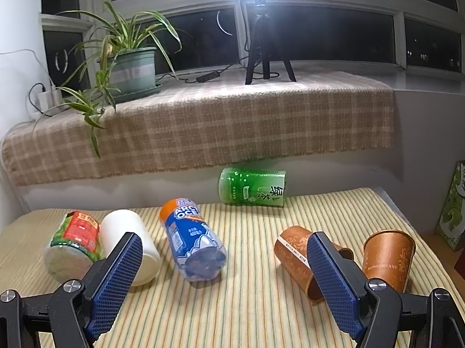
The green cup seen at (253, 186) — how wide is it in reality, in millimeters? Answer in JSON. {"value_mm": 63}
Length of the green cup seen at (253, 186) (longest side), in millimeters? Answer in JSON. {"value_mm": 114}
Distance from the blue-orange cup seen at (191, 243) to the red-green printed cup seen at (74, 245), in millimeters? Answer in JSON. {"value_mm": 155}
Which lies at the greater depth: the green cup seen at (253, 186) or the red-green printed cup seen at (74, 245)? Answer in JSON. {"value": "green cup"}
